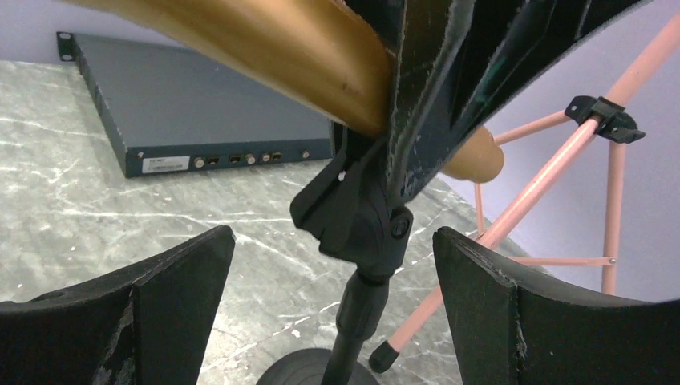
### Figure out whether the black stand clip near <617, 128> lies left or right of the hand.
Right

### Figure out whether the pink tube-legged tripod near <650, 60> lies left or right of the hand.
Right

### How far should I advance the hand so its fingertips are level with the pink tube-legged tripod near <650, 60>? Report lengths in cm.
20.6 centimetres

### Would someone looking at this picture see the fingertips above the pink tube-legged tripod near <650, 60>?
No

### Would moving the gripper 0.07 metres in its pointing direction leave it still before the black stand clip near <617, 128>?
Yes

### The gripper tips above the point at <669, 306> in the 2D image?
Yes

